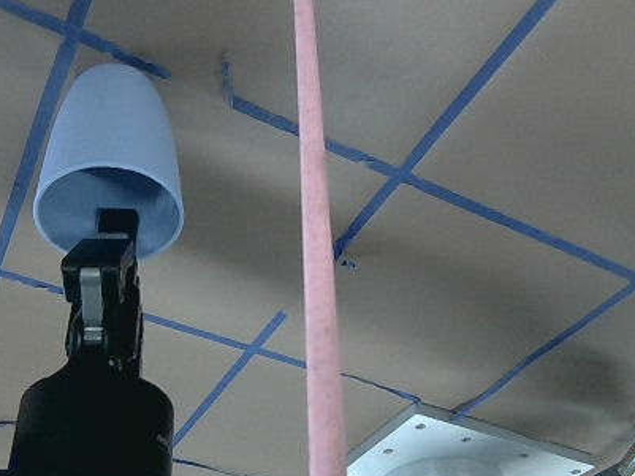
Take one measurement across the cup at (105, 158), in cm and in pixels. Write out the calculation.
Actual size ≈ 7.4 cm
Endpoints: (44, 155), (177, 163)
Size in the image = √((177 - 44)² + (163 - 155)²) = 133 px
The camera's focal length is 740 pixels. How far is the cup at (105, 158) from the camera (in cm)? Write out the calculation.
Depth = focal length · actual size / size in the image = 740 · 7.4 / 133 = 41.2 cm
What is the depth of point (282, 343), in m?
0.681
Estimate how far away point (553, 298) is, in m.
0.633
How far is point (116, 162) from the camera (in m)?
0.384
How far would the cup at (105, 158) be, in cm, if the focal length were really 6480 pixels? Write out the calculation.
Depth = focal length · actual size / size in the image = 6480 · 7.4 / 133 = 360.5 cm
